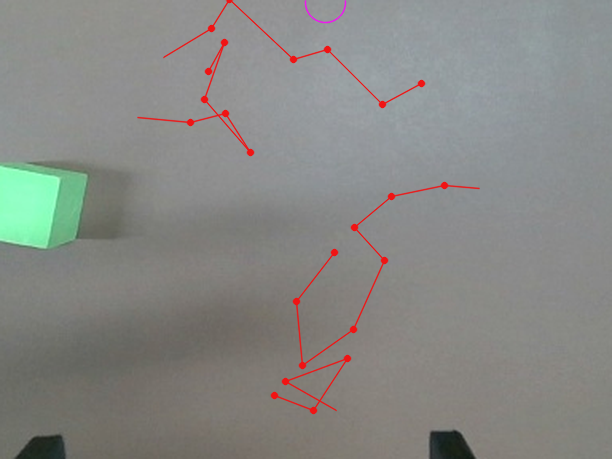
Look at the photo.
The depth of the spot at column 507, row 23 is 512 millimetres.
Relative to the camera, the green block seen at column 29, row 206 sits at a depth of 467 millimetres.
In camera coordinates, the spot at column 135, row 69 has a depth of 522 millimetres.
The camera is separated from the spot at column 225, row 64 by 520 millimetres.
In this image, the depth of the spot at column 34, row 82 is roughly 525 millimetres.
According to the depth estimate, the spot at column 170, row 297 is 547 millimetres from the camera.
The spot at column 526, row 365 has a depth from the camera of 550 millimetres.
